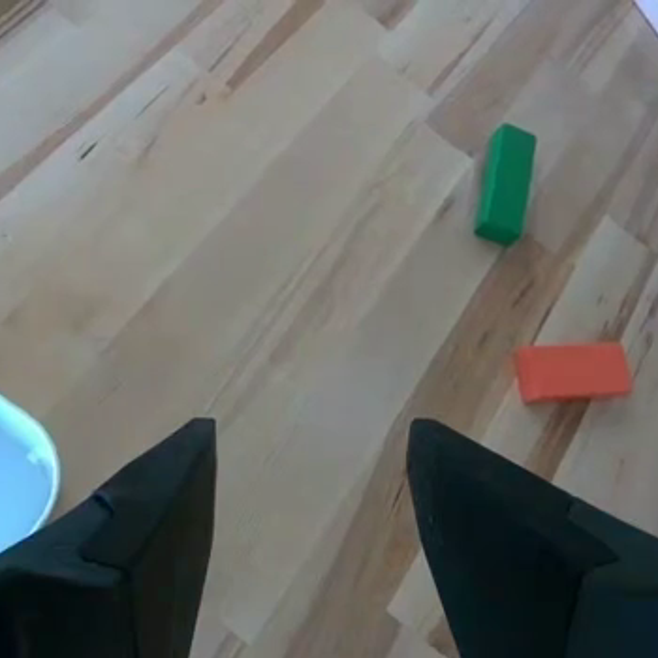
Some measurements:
Turning the camera which way, right or left, would fail to move the green bar block near <512, 143> toward the centre of the frame?
=> Left
Moving the red block near <566, 373> which way, left or right, would make it more off-centre in the picture?
=> Right
